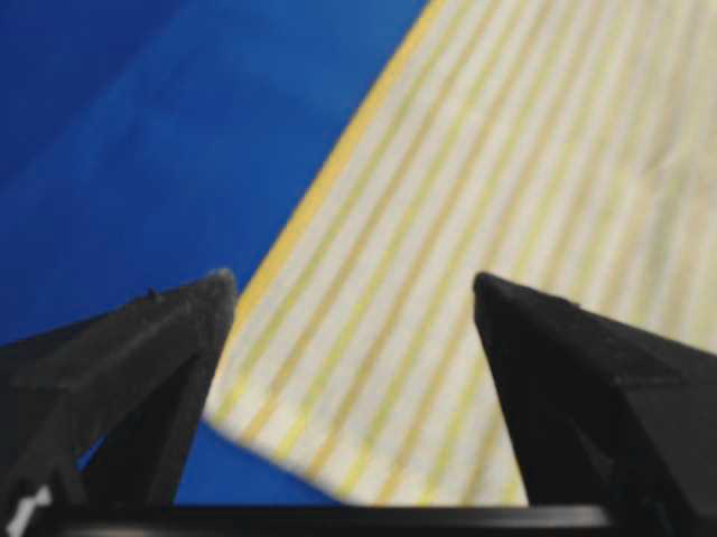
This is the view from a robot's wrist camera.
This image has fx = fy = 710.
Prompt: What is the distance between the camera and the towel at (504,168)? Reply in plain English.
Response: It's about 34.1 cm away.

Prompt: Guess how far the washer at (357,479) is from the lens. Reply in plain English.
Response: I can't see the washer here.

